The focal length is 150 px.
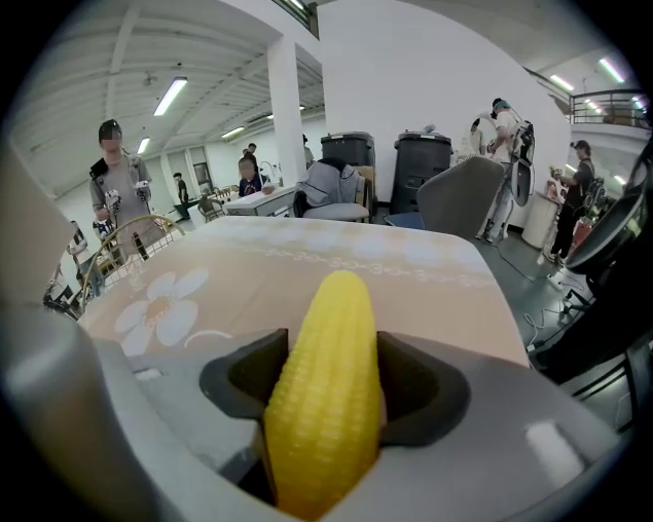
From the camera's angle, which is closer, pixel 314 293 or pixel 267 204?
pixel 314 293

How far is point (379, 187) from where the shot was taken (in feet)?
6.833

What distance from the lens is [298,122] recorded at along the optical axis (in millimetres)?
1336

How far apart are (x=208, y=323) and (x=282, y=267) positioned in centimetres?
10.3

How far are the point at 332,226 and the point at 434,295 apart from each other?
191mm

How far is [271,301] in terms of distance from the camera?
14.6 cm

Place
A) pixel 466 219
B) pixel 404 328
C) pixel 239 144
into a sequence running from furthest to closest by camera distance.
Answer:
pixel 239 144
pixel 466 219
pixel 404 328

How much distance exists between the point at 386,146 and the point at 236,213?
6.760ft

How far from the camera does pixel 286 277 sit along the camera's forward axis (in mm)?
173

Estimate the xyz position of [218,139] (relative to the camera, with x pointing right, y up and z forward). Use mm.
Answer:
(-3638, 4026, 3693)

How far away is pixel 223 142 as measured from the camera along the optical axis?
3875 millimetres

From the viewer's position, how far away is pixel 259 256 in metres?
0.214

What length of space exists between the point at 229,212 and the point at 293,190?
740mm

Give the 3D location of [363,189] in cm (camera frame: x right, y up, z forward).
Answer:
(26.1, 50.5, 101.0)

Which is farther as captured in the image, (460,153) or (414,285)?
(460,153)

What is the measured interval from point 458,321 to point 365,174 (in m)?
1.503

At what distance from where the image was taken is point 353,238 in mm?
228

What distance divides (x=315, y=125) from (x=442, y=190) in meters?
5.071

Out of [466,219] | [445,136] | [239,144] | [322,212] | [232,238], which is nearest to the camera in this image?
[232,238]

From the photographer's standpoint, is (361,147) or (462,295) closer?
(462,295)

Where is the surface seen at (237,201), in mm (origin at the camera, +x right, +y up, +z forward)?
(-911, 594, 1383)

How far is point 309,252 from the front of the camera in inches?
8.34

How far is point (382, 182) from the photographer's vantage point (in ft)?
6.664
